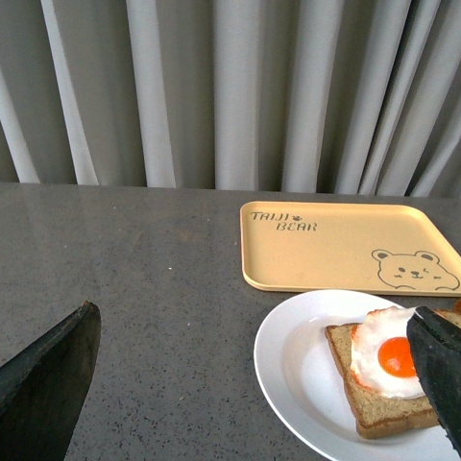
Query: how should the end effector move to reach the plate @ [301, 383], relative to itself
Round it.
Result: right: 3 in, down: 9 in, forward: 7 in
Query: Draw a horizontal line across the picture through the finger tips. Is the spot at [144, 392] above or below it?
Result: below
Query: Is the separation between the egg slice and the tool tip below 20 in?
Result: yes
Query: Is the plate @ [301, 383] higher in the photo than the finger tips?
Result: no
